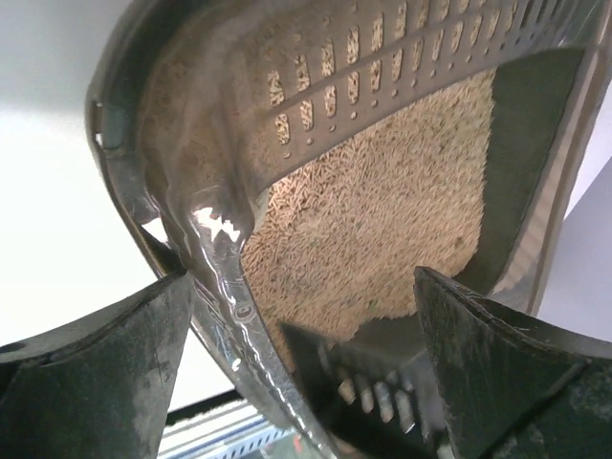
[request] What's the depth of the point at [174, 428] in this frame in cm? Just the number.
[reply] 33.3
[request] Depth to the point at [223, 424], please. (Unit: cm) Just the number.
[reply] 37.5
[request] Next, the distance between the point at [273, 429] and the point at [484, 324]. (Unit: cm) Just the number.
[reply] 42.7
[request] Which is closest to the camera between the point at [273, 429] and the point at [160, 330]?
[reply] point at [160, 330]
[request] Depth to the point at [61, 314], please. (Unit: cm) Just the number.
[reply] 20.1
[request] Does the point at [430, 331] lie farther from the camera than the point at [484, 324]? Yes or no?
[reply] Yes
